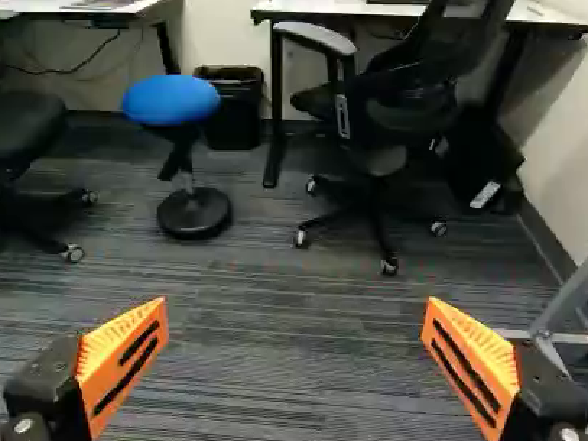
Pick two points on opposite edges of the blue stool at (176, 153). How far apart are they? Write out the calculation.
Physical span ≈ 60.2 cm
Endpoints: (169, 76), (184, 237)
Apparent span = √((184 − 169)² + (237 − 76)²) = 162 px
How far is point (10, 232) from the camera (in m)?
1.469
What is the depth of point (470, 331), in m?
0.146
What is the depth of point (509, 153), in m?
1.534
